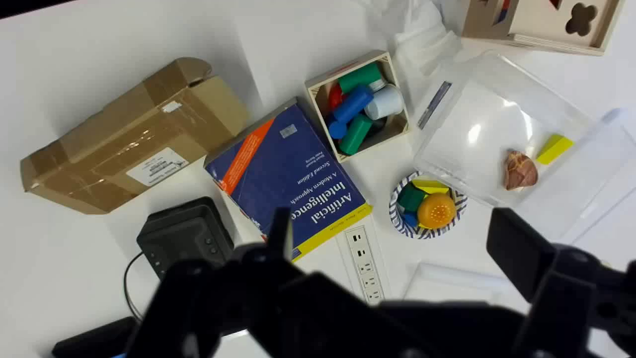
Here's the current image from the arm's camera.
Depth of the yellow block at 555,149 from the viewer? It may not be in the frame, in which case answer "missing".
27.0 in
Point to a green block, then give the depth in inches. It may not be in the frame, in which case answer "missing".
411,198, 26.4 in
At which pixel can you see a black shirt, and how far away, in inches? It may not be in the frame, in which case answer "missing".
missing
